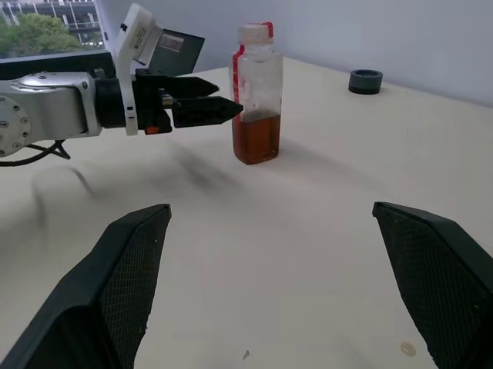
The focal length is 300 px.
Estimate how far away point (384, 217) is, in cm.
9.7
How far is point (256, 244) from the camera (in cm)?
28.1
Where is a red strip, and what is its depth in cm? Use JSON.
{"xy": [239, 54], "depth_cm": 32.3}
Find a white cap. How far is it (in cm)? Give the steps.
Position in the image: (254, 32)
Edge pixels: (255, 23), (256, 43)
Size in the image = √((256 - 255)² + (43 - 23)²) = 20 px
Real size ≈ 2.0 cm
Distance = focal length × real size / size in the image = 300 × 2.0 / 20 = 30.0 cm
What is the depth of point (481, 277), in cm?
6.0
